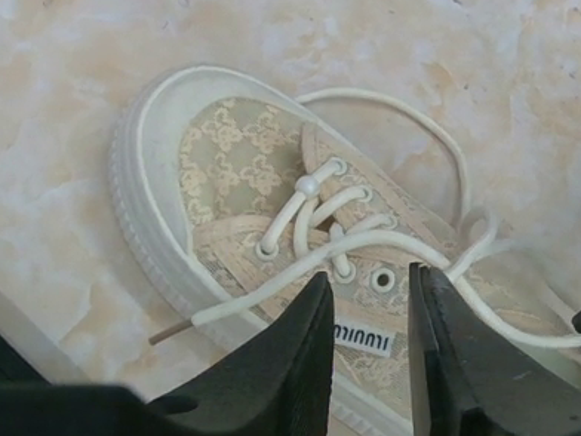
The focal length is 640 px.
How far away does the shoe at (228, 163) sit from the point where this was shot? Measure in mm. 269
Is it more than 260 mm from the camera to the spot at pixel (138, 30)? yes
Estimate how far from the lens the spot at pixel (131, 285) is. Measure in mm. 288
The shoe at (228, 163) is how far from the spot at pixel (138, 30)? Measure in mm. 108
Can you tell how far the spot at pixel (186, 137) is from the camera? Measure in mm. 261
